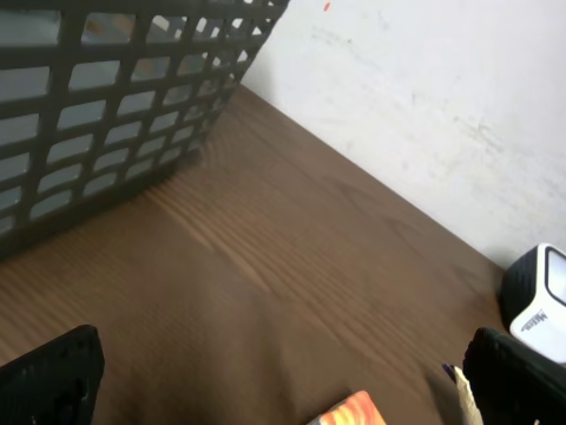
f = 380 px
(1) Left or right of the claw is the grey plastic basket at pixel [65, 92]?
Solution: That's left.
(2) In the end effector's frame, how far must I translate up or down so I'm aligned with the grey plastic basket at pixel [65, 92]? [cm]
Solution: It's 4.7cm up.
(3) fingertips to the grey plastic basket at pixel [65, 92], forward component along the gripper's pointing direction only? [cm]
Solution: It's 9.7cm.
